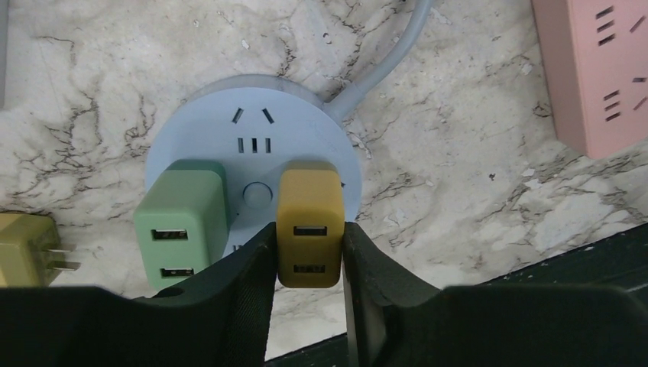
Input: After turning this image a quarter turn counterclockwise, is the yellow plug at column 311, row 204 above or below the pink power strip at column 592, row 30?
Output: below
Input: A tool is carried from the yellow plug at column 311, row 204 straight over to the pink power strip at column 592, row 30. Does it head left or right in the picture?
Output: right
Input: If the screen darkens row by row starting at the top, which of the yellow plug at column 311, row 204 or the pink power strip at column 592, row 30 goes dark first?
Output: the pink power strip
